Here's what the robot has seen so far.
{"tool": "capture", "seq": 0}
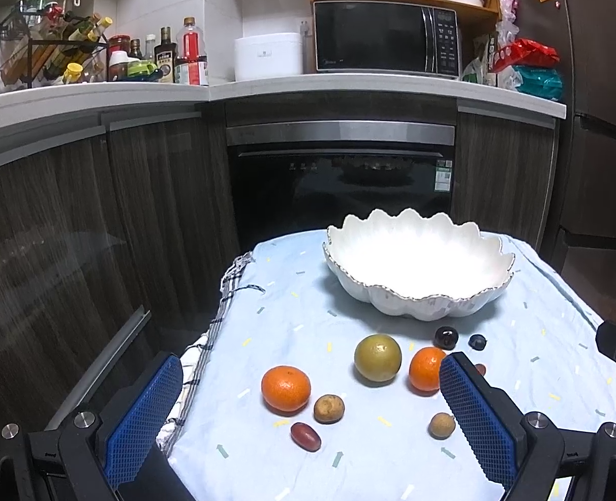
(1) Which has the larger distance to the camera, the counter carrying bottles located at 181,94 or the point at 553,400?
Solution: The counter carrying bottles located at 181,94.
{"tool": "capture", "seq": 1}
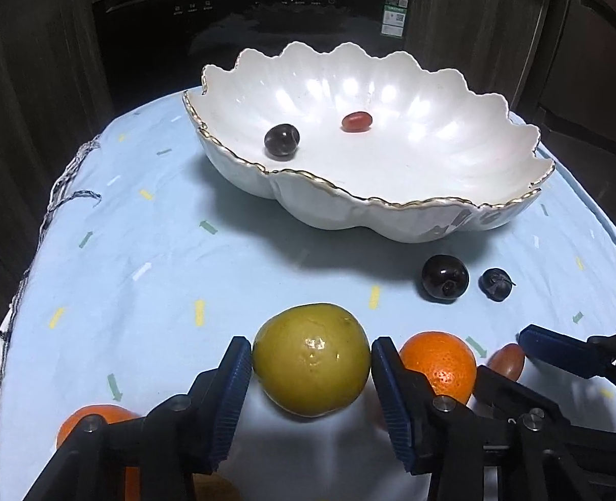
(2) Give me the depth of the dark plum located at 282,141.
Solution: 22.1 cm.
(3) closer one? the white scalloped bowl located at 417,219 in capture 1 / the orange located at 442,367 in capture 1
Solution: The orange.
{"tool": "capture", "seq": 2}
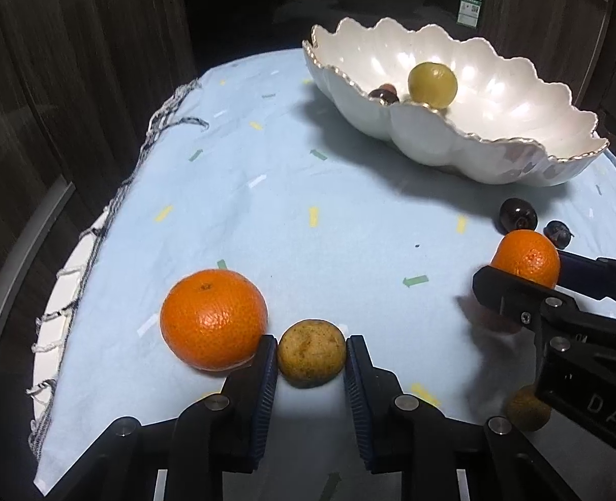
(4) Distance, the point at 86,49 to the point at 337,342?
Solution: 48.9 cm.
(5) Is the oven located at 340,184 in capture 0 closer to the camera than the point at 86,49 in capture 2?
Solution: No.
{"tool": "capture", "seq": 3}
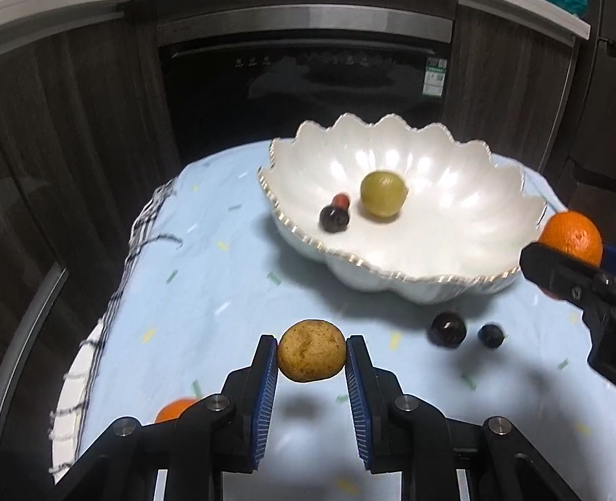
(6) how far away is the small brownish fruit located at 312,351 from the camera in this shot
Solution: 10.2 cm.
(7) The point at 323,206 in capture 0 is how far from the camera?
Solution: 79.8 cm.
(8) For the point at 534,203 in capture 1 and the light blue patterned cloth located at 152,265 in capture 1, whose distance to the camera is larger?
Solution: The point at 534,203 in capture 1.
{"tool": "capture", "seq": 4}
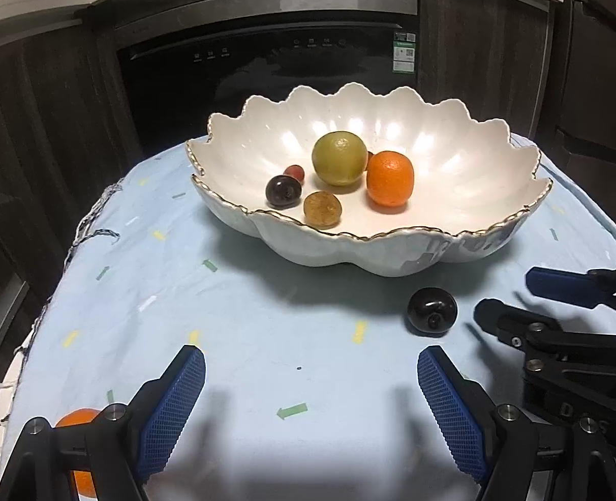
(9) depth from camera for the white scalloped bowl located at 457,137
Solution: 27.8 cm.
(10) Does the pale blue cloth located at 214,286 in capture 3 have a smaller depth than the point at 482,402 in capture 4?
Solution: No.
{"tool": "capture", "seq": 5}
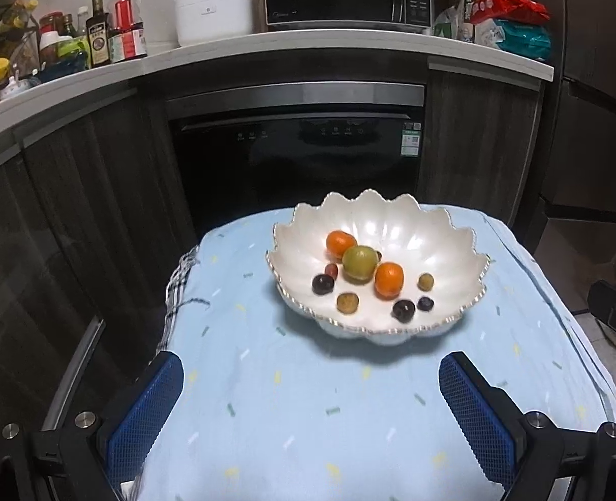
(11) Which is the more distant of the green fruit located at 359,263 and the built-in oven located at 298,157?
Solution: The built-in oven.
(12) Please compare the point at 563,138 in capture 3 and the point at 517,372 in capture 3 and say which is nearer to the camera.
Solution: The point at 517,372 in capture 3.
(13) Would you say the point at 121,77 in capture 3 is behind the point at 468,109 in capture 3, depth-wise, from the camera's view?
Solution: No.
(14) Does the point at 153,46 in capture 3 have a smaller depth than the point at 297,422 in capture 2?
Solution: No.
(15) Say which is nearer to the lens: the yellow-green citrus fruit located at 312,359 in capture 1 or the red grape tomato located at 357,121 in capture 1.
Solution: The yellow-green citrus fruit.
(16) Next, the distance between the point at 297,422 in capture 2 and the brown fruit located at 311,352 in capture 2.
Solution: 3.7 cm.
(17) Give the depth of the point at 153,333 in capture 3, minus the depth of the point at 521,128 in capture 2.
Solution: -3.3 cm.
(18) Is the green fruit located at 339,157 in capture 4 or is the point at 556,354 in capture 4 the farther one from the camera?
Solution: The green fruit located at 339,157 in capture 4.
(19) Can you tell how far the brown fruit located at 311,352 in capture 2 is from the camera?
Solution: 10.2 cm.
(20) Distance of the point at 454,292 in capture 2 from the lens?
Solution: 15.0 cm.
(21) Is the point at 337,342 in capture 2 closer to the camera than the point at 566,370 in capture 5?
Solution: Yes.
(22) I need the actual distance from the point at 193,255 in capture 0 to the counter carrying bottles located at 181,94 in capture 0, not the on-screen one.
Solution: 36.2 cm.
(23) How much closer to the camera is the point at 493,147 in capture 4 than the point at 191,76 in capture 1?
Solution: 25.3 cm.
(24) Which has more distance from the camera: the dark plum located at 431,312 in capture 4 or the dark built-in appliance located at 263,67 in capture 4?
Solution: The dark built-in appliance.
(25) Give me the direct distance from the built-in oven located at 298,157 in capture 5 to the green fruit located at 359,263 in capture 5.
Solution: 38.5 cm.
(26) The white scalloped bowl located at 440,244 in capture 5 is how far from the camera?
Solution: 42.5 cm.
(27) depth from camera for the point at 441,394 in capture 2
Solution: 11.7 cm.
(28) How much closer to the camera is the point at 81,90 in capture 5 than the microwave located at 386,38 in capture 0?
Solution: 38.8 cm.
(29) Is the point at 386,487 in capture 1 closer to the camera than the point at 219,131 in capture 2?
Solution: Yes.
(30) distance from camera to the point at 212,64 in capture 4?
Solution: 48.7 cm.
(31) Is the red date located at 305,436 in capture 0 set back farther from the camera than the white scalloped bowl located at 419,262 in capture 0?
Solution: No.
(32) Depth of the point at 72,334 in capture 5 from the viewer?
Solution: 37.4 cm.
